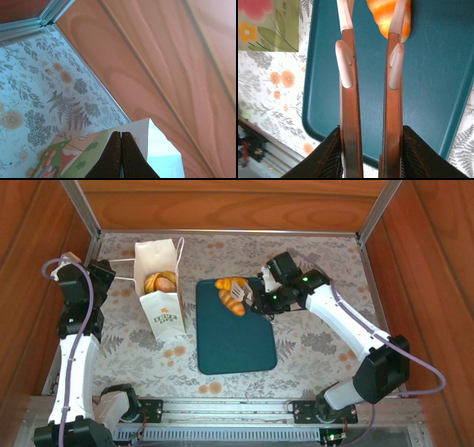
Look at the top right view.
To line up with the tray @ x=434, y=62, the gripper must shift right.
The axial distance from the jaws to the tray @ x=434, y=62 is 14.1 centimetres.
